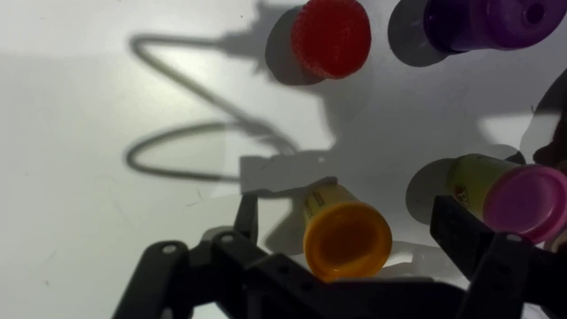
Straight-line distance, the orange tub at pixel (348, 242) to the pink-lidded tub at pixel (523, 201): 11 cm.
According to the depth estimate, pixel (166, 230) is 23 cm from the camera.
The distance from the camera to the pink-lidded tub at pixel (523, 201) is 19 cm.
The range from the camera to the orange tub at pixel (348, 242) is 19 cm.
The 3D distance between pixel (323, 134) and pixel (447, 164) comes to 10 cm.
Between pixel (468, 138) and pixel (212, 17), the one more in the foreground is pixel (212, 17).
